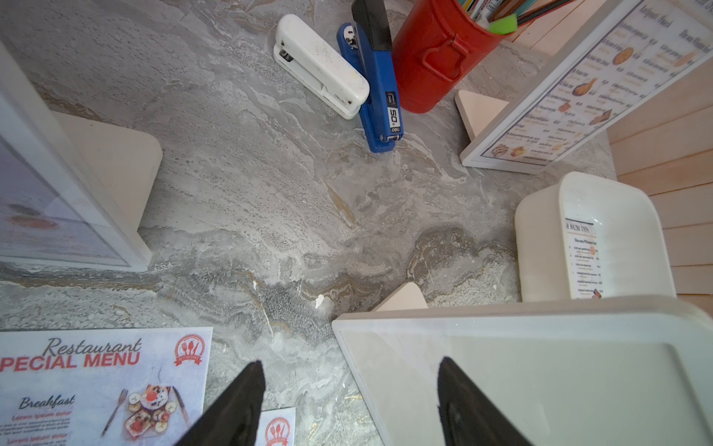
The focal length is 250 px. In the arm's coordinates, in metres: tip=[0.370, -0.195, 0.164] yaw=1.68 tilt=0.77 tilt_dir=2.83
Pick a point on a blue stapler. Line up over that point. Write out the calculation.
Blue stapler: pixel (379, 96)
Spot straight below the gripper: (291, 322)
Gap right in the image ≈ 0.072 m
Gap up in the image ≈ 0.209 m
Image right, in the arm's axes = (cos(yaw), sin(yaw)) = (cos(1.68), sin(1.68)) = (-0.109, 0.994)
Image up, in the arm's axes = (-sin(yaw), cos(yaw)) = (-0.994, -0.109)
Move = gap right · image right + gap up · image up = 0.072 · (-0.109, 0.994) + 0.209 · (-0.994, -0.109) = (-0.216, 0.049) m
Goal = tip + move = (0.370, -0.195) + (-0.216, 0.049) = (0.154, -0.146) m
Distance to move = √((-0.216)² + 0.049²) = 0.221 m
Lined up already (within 0.02 m)? 0.221 ≥ 0.02, so no
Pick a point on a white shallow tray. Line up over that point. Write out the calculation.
White shallow tray: pixel (540, 239)
Spot straight below the gripper: (291, 322)
Gap right in the image ≈ 0.289 m
Gap up in the image ≈ 0.083 m
Image right, in the arm's axes = (cos(yaw), sin(yaw)) = (cos(1.68), sin(1.68)) = (-0.109, 0.994)
Image up, in the arm's axes = (-sin(yaw), cos(yaw)) = (-0.994, -0.109)
Move = gap right · image right + gap up · image up = 0.289 · (-0.109, 0.994) + 0.083 · (-0.994, -0.109) = (-0.114, 0.278) m
Goal = tip + move = (0.370, -0.195) + (-0.114, 0.278) = (0.256, 0.083) m
Distance to move = √((-0.114)² + 0.278²) = 0.300 m
Lined up already (within 0.02 m)? 0.300 ≥ 0.02, so no
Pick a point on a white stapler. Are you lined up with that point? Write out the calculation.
White stapler: pixel (320, 66)
Spot straight below the gripper: (291, 322)
Gap right in the image ≈ 0.010 m
Gap up in the image ≈ 0.225 m
Image right, in the arm's axes = (cos(yaw), sin(yaw)) = (cos(1.68), sin(1.68)) = (-0.109, 0.994)
Image up, in the arm's axes = (-sin(yaw), cos(yaw)) = (-0.994, -0.109)
Move = gap right · image right + gap up · image up = 0.010 · (-0.109, 0.994) + 0.225 · (-0.994, -0.109) = (-0.225, -0.015) m
Goal = tip + move = (0.370, -0.195) + (-0.225, -0.015) = (0.145, -0.210) m
Distance to move = √((-0.225)² + (-0.015)²) = 0.225 m
Lined up (within 0.02 m)? 0.225 ≥ 0.02, so no
